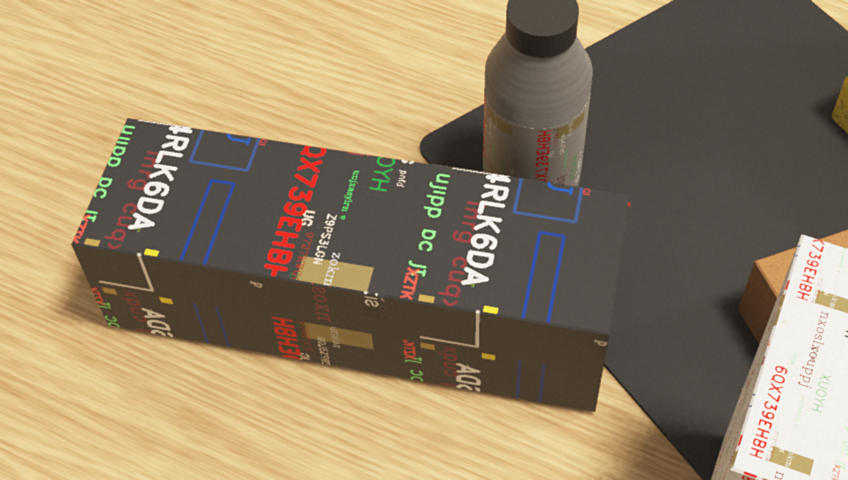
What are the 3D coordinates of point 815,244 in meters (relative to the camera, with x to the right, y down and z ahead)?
(0.128, 0.001, 0.418)

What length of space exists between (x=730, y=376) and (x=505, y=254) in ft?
0.403

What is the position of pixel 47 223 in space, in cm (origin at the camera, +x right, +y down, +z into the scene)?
(-18.4, -0.8, 62.4)

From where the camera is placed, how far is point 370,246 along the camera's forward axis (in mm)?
526

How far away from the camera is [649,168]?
0.629m

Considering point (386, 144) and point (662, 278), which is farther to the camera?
point (386, 144)

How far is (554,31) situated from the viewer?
1.704 feet

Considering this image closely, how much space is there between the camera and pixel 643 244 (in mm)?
604

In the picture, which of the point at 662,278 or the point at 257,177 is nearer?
the point at 257,177

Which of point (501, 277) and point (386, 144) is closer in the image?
point (501, 277)

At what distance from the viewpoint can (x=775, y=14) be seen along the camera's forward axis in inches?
26.97

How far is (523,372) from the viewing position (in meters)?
0.539

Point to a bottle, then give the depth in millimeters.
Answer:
(537, 94), 540 millimeters

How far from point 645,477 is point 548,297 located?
0.095 meters

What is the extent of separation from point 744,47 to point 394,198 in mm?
240

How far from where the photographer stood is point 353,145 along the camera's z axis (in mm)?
646

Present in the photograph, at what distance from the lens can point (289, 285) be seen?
521 mm

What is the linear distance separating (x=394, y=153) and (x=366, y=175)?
9.8 centimetres
